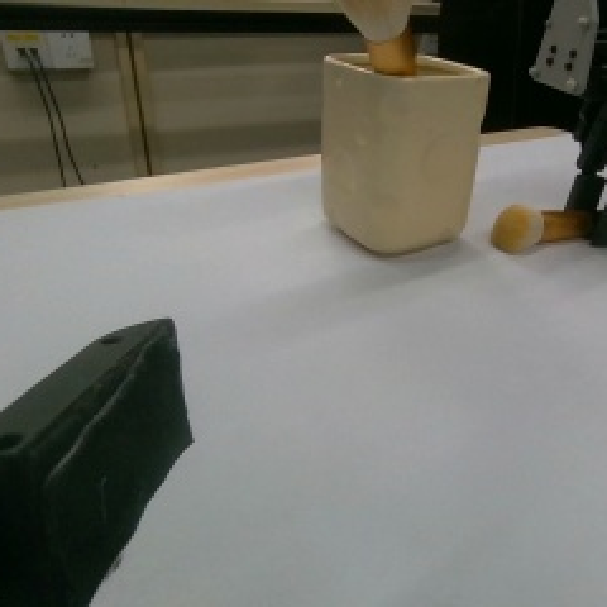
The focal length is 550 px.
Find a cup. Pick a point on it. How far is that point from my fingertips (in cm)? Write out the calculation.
Where the fingertips would meet: pixel (429, 340), depth ≈ 11.4 cm
Cup: pixel (403, 153), depth ≈ 31.1 cm
Ahead = object depth − fingertip depth = 31.1 − 11.4 = 19.7 cm
Right of the fingertips ≈ 0.2 cm
Down from the fingertips ≈ -9.3 cm
Straight-line distance = √(ahead² + right² + down²) = √(19.7² + 0.2² + (-9.3)²) = 21.8 cm
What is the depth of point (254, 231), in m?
0.373
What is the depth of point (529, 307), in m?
0.312
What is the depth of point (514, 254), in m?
0.369
